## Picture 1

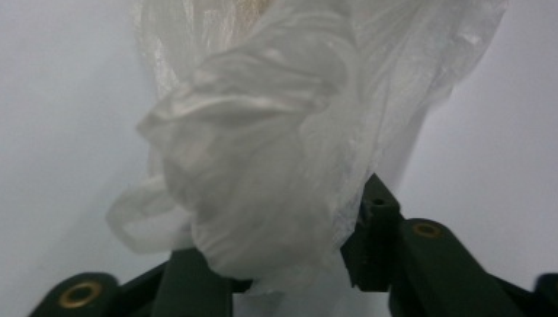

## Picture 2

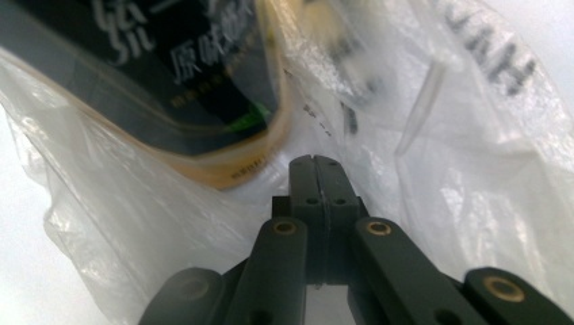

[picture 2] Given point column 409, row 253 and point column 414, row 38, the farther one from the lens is point column 414, row 38.
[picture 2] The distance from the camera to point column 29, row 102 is 127 millimetres.
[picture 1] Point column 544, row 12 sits 204 millimetres from the camera.
